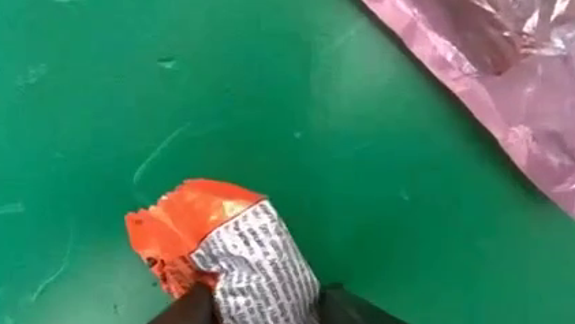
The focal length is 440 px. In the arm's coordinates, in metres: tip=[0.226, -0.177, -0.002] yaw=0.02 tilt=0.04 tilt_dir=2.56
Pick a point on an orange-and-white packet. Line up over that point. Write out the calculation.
Orange-and-white packet: at (250, 304)
Going straight down, the gripper lands at: (267, 303)
Gap right in the picture ≈ -0.005 m
Gap up in the picture ≈ 0.007 m
Picture right, in the arm's axes = (cos(yaw), sin(yaw)) = (cos(0.02), sin(0.02)) = (1.000, 0.020)
Picture up, in the arm's axes = (-sin(yaw), cos(yaw)) = (-0.020, 1.000)
Move = gap right × picture right + gap up × picture up = -0.005 × (1.000, 0.020) + 0.007 × (-0.020, 1.000) = (-0.005, 0.007) m
Goal = tip + move = (0.226, -0.177) + (-0.005, 0.007) = (0.221, -0.170) m
Distance to move = √((-0.005)² + 0.007²) = 0.009 m
Already lined up (within 0.02 m)? 0.009 < 0.02, so yes
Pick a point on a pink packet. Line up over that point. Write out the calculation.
Pink packet: at (523, 71)
Going straight down, the gripper lands at: (267, 303)
Gap right in the picture ≈ 0.051 m
Gap up in the picture ≈ 0.054 m
Picture right, in the arm's axes = (cos(yaw), sin(yaw)) = (cos(0.02), sin(0.02)) = (1.000, 0.020)
Picture up, in the arm's axes = (-sin(yaw), cos(yaw)) = (-0.020, 1.000)
Move = gap right × picture right + gap up × picture up = 0.051 × (1.000, 0.020) + 0.054 × (-0.020, 1.000) = (0.050, 0.055) m
Goal = tip + move = (0.226, -0.177) + (0.050, 0.055) = (0.276, -0.122) m
Distance to move = √(0.050² + 0.055²) = 0.074 m
Already lined up (within 0.02 m)? 0.074 ≥ 0.02, so no
